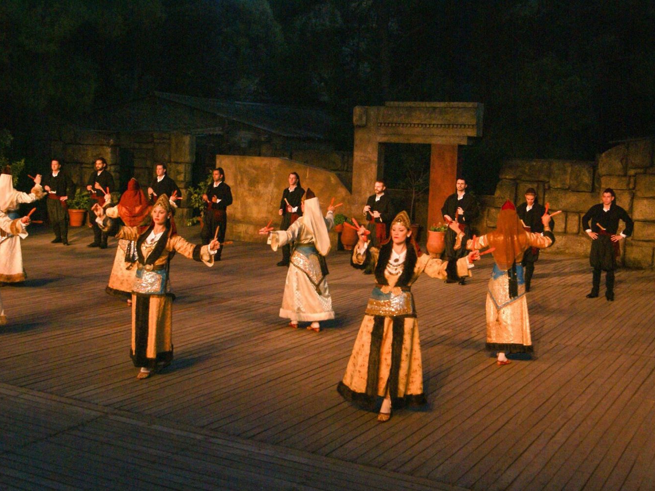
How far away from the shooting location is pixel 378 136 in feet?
54.2

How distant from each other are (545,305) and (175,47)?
24.2 metres

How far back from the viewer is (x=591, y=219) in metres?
12.6

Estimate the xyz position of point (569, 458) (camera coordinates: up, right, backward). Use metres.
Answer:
(-1.50, 1.70, -6.12)

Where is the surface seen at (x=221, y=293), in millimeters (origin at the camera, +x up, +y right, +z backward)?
(-670, -1478, -12115)

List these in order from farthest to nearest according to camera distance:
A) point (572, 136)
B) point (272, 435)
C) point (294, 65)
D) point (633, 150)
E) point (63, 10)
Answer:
point (294, 65) > point (572, 136) > point (63, 10) > point (633, 150) > point (272, 435)

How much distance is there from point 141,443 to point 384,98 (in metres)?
22.0

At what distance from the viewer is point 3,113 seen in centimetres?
2176

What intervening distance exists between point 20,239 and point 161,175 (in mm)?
3331

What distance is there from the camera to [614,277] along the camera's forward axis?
13385 millimetres

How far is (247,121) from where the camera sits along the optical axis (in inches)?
1050

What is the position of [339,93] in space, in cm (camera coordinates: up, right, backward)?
(490, 40, -2796)

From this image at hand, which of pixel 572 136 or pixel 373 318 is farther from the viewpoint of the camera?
pixel 572 136

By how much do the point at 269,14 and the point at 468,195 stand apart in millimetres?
23560

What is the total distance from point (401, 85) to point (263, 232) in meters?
18.9

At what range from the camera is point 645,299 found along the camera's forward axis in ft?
41.1

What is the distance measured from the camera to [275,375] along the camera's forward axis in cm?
803

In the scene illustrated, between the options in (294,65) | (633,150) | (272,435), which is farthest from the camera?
(294,65)

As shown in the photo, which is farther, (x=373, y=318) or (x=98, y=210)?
(x=98, y=210)

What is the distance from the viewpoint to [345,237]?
1677 centimetres

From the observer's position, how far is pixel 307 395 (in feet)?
24.4

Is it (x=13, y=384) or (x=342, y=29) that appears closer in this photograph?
(x=13, y=384)

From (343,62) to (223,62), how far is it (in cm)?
701
